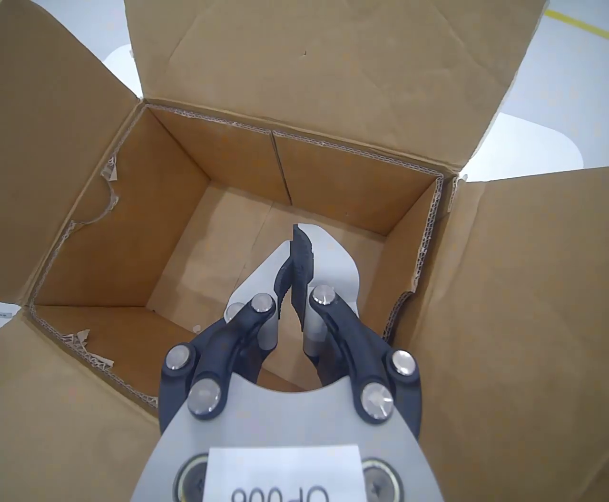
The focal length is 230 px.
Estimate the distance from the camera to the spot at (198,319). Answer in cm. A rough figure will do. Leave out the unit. 32
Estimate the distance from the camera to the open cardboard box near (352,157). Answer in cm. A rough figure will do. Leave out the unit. 19
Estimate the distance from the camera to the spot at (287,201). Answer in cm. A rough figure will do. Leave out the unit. 33
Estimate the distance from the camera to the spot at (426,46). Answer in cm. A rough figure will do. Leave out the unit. 13
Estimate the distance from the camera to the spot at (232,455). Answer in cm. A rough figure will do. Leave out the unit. 5
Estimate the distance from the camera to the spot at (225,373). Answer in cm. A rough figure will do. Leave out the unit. 6
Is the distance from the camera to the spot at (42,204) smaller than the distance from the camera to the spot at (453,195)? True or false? false
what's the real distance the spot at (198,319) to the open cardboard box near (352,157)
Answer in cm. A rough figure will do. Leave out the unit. 29
